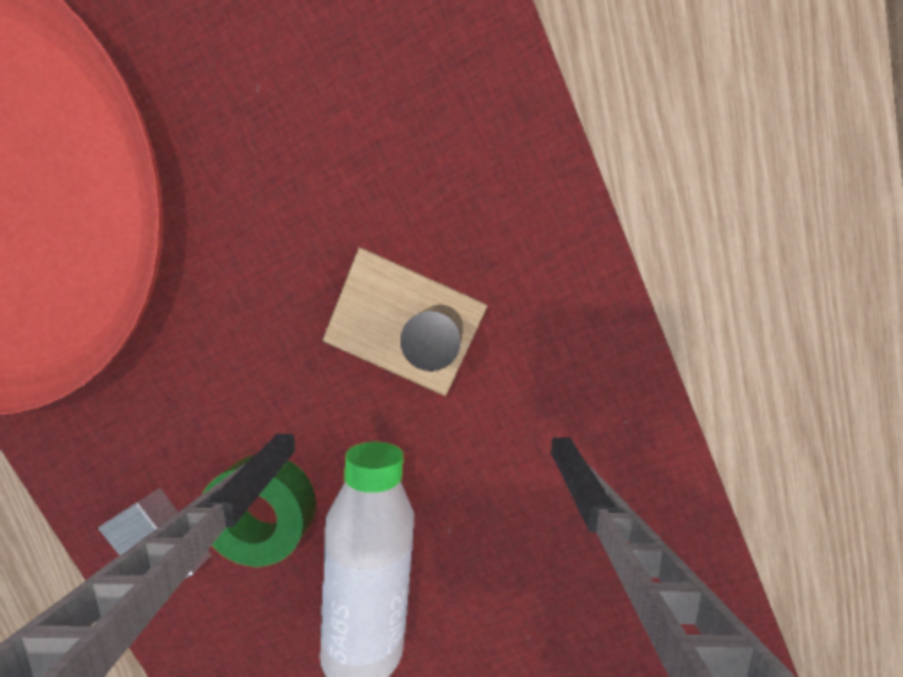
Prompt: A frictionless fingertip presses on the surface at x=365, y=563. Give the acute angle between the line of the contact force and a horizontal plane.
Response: 79°

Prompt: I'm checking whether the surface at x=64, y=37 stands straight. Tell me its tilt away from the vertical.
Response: 69°

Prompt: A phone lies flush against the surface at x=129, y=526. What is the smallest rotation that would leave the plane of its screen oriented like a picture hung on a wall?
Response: 90°

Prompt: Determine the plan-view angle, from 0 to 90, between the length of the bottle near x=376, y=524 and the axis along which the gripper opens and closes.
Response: 85°

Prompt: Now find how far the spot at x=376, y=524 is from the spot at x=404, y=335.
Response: 0.10 metres

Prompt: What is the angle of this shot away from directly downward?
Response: 9°

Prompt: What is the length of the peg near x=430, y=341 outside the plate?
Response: 0.05 metres

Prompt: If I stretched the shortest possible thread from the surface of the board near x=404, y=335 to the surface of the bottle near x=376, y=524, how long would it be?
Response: 0.04 metres

